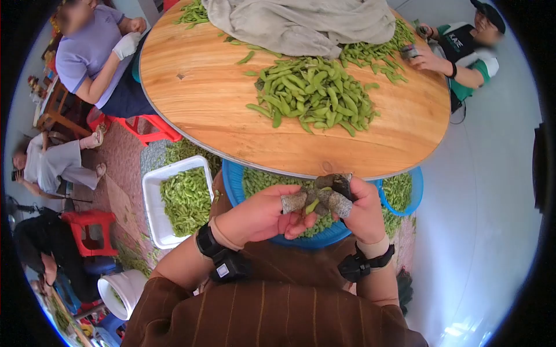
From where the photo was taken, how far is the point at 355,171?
0.296 m

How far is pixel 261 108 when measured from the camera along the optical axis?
0.991ft

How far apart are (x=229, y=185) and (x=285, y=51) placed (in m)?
0.336

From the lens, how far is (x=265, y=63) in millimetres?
333

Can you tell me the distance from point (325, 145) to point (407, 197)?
1125mm

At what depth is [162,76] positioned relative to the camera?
32.1 cm

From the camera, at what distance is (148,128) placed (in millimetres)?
1062

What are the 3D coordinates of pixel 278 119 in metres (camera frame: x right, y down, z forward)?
(0.004, -0.085, 0.303)

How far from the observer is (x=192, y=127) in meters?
0.299

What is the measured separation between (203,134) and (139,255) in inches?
49.78

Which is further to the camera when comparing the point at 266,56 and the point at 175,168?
the point at 175,168

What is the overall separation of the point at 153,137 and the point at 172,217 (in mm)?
560

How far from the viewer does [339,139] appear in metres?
0.307

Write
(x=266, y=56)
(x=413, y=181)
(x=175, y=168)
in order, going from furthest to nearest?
(x=413, y=181) > (x=175, y=168) > (x=266, y=56)

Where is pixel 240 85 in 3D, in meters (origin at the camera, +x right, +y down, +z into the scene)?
(-0.068, -0.163, 0.320)

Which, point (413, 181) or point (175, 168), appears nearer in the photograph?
point (175, 168)

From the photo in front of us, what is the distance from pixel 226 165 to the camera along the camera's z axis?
0.426 meters

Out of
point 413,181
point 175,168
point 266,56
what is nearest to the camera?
point 266,56

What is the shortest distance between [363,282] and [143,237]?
4.292ft

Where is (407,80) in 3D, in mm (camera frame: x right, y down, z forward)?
(374, -249, 354)

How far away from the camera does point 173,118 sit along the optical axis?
0.987 feet

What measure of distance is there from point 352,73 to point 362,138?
16.4cm
